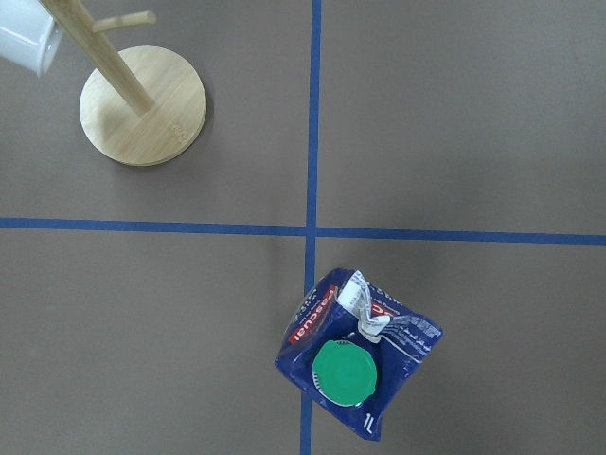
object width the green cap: 3 centimetres
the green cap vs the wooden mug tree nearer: the green cap
